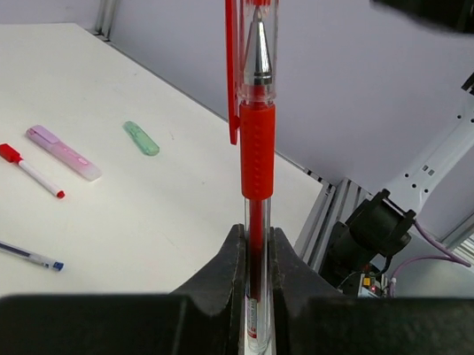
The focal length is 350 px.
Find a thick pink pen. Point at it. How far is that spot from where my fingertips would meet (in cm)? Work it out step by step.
Where the fingertips would meet: at (261, 237), depth ≈ 14.9 cm
Thick pink pen: at (37, 134), depth ≈ 48.1 cm
Forward = object depth − fingertip depth = 48.1 − 14.9 = 33.2 cm
Right of the fingertips ≈ -32.0 cm
Down from the fingertips ≈ -10.2 cm
Distance = √(forward² + right² + down²) = √(33.2² + (-32.0)² + (-10.2)²) = 47.2 cm
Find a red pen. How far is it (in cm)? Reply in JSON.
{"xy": [252, 30], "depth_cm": 8.6}
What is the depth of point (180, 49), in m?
0.863
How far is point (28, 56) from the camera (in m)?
0.632
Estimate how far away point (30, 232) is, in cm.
38.2
